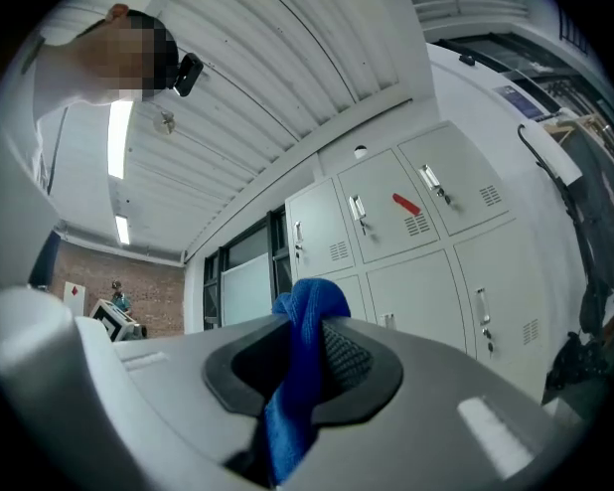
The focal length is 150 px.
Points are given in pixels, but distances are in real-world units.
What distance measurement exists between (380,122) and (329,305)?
171.2cm

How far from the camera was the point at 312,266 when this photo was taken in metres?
0.608

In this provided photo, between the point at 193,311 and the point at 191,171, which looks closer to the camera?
the point at 191,171

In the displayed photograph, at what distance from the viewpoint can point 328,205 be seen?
25.15 inches

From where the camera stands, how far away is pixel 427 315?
0.340 metres

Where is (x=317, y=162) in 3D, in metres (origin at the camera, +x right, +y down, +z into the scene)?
(0.109, -0.866, 1.438)

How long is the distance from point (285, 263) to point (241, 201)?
3.908 ft

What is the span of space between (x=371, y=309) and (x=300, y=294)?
431mm

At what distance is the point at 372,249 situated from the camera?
48.8 cm

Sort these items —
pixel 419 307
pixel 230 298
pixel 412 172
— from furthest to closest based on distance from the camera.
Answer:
pixel 230 298 > pixel 412 172 > pixel 419 307

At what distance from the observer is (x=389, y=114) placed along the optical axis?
1045 mm

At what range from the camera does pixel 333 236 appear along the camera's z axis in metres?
0.588

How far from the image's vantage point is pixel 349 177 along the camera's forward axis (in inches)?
24.04

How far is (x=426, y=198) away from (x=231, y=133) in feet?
5.896

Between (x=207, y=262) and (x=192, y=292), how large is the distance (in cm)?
85.0

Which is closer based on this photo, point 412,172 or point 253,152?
point 412,172

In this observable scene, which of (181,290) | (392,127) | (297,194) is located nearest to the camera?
(297,194)

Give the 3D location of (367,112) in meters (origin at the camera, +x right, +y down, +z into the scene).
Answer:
(0.600, -1.318, 1.130)

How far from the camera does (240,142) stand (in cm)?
139.9

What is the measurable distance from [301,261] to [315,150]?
4.468 feet

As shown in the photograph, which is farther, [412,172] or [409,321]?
[412,172]

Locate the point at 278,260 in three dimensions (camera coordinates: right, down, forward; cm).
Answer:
(-36.3, 19.9, 190.1)

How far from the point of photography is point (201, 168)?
154.5cm
